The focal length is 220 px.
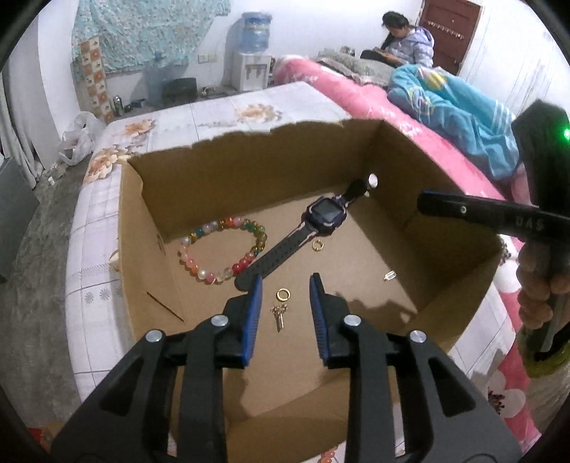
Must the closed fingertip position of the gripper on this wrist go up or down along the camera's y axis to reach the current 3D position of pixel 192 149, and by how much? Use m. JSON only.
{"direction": "up", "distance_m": 0.101}

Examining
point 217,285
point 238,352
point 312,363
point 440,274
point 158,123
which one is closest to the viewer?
point 238,352

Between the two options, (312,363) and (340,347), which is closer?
(340,347)

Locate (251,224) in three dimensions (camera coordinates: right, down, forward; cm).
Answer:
(-4.0, -0.4, 25.0)

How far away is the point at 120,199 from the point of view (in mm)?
114

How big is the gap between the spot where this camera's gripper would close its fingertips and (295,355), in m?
0.096

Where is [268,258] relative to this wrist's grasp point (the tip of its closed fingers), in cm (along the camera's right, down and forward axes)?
(-1.9, -0.2, 9.8)

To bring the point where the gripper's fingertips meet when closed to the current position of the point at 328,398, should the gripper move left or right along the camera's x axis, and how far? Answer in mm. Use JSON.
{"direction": "right", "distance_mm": 31}

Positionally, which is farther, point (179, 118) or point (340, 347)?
point (179, 118)

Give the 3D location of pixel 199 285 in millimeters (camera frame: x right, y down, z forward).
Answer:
(-88, 58, 203)

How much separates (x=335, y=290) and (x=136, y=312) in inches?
7.39

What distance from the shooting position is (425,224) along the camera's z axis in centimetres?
23.7

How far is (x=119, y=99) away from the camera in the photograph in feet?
3.786

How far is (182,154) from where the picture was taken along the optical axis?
0.535 feet

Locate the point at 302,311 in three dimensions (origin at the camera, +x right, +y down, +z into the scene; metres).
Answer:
(0.015, 0.082, 0.204)

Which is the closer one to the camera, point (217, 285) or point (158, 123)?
point (217, 285)

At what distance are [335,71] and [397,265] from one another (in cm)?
72.7

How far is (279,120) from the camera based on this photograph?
16.57 inches

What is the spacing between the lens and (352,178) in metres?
0.315

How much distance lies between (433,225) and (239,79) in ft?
6.365

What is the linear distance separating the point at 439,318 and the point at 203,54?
2147 millimetres

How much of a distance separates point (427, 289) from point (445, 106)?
1.961ft

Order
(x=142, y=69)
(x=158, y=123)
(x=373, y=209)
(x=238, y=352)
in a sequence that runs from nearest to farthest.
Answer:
1. (x=238, y=352)
2. (x=373, y=209)
3. (x=158, y=123)
4. (x=142, y=69)

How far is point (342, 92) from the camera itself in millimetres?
508

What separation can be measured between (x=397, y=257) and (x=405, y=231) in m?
0.042

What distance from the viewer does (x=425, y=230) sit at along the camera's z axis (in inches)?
9.42

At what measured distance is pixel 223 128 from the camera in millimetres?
384
